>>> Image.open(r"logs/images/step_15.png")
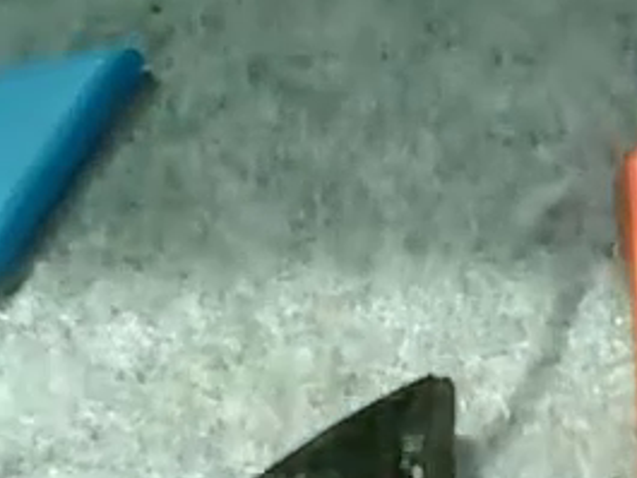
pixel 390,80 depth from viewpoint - 14.6 cm.
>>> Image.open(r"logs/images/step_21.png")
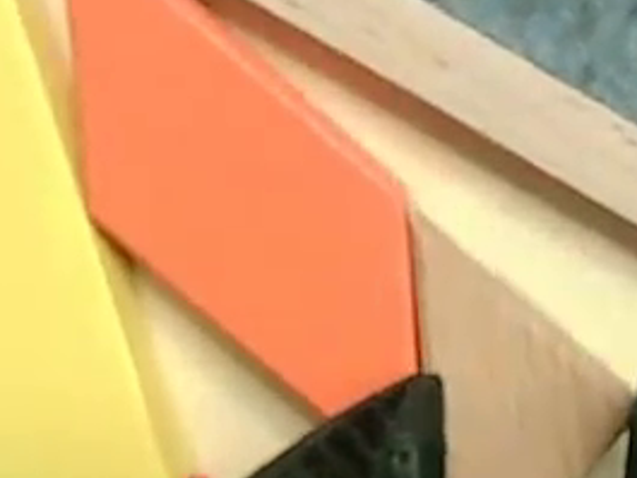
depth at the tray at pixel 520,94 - 11.8 cm.
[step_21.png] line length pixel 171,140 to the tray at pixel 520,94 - 3.8 cm.
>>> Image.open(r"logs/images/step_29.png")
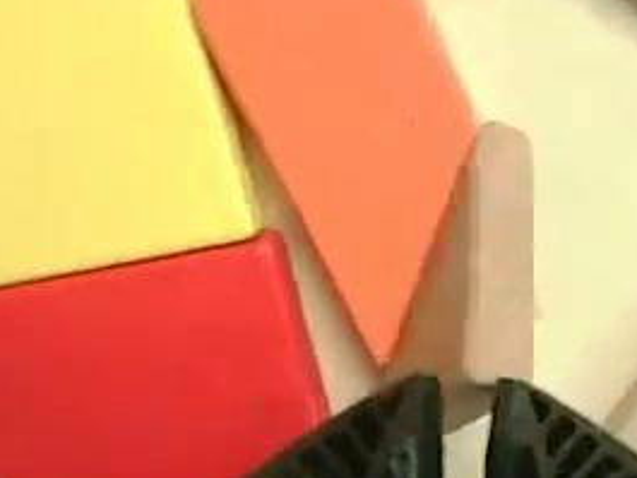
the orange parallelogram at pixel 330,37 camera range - 13.0 cm.
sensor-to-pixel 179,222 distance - 13.8 cm.
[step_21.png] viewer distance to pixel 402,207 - 12.2 cm.
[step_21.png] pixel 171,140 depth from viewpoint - 12.3 cm.
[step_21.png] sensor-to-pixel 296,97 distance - 12.4 cm.
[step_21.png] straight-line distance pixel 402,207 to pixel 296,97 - 1.7 cm.
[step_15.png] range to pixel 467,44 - 14.5 cm.
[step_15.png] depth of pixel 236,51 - 15.0 cm.
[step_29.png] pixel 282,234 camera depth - 14.3 cm.
